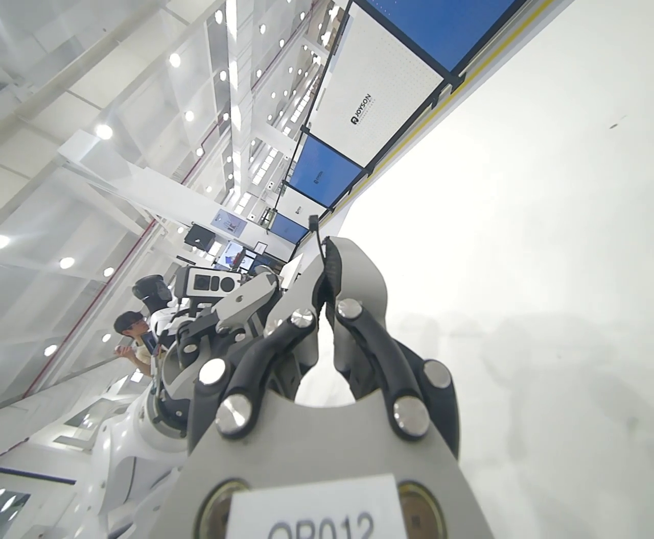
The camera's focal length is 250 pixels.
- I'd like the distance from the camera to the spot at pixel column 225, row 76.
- 5.53 meters
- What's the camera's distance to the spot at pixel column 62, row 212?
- 3.99 meters
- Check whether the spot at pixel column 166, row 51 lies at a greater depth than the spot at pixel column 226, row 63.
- no
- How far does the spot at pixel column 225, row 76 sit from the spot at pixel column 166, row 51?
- 1.85 meters
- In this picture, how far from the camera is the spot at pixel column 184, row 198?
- 4.80 meters
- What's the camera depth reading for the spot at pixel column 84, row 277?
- 4.79 meters
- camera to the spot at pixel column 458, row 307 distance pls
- 0.19 meters
